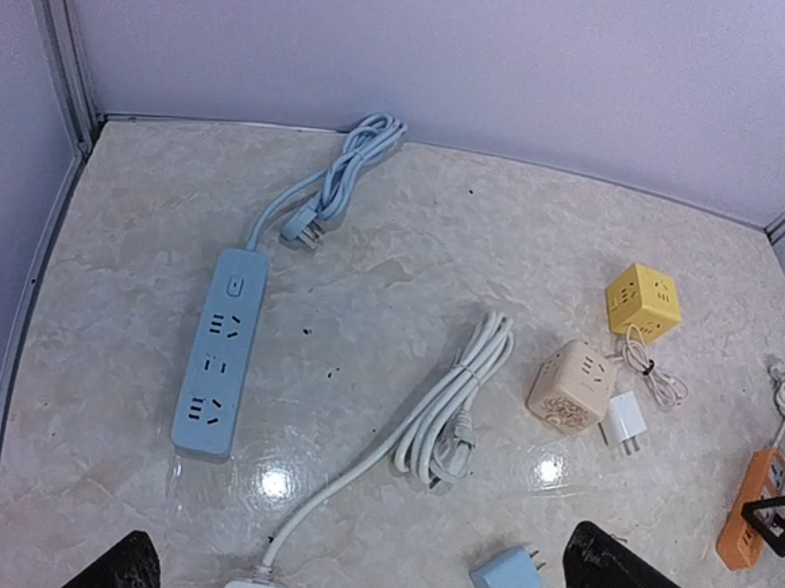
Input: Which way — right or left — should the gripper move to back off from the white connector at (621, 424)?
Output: left
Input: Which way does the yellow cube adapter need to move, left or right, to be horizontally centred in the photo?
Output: left
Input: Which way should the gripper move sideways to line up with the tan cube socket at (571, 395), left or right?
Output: right
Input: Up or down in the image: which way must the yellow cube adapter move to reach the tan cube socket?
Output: down
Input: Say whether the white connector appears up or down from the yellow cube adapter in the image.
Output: down
